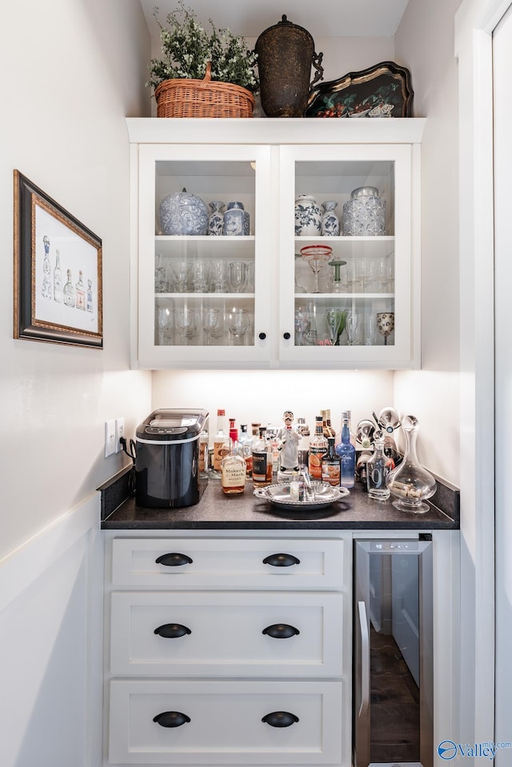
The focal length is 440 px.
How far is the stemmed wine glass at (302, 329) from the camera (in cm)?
172.5
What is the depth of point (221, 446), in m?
1.881
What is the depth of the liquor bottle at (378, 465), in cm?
161.0
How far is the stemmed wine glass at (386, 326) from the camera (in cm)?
172.0
